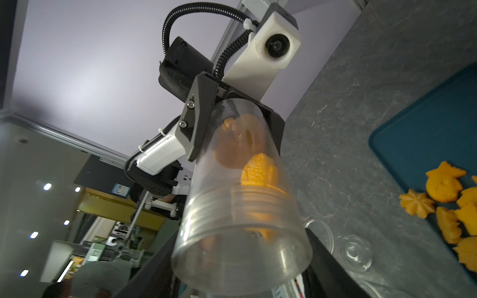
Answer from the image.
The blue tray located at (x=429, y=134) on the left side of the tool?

no

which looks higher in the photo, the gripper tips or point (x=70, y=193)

point (x=70, y=193)

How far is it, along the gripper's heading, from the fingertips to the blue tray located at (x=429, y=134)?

22.5 centimeters

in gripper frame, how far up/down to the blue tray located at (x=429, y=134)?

3.5 centimeters down

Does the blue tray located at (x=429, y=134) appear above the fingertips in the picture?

yes

